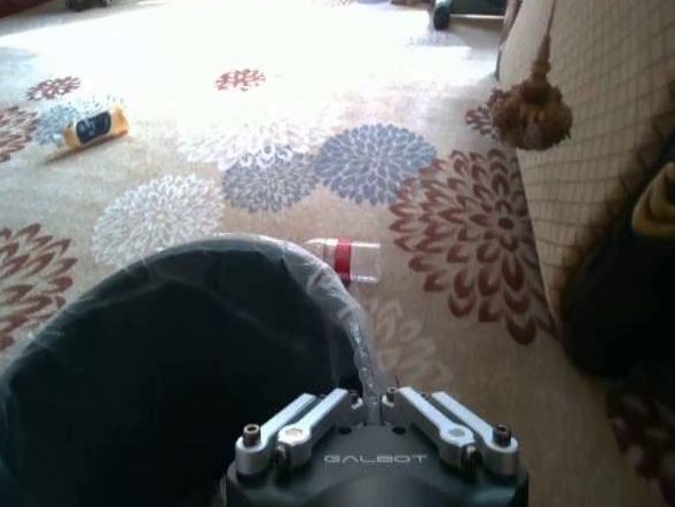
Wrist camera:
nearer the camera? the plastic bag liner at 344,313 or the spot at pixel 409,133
plastic bag liner at 344,313
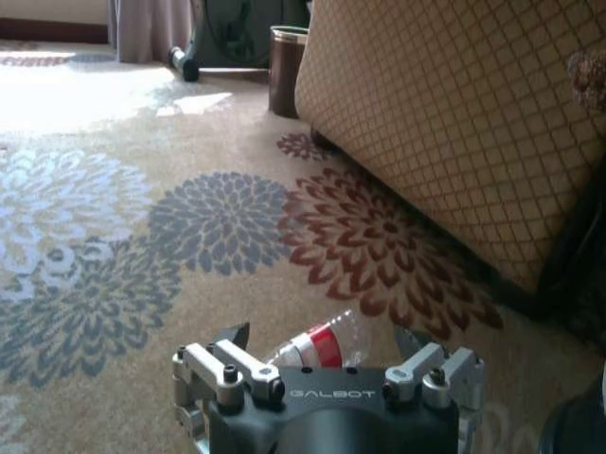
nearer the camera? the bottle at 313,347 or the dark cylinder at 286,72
bottle
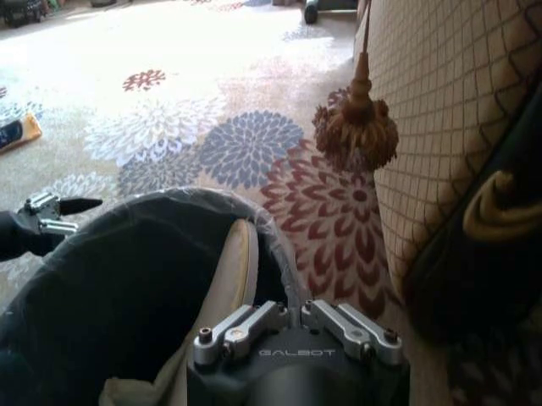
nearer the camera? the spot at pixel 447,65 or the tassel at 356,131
tassel at 356,131
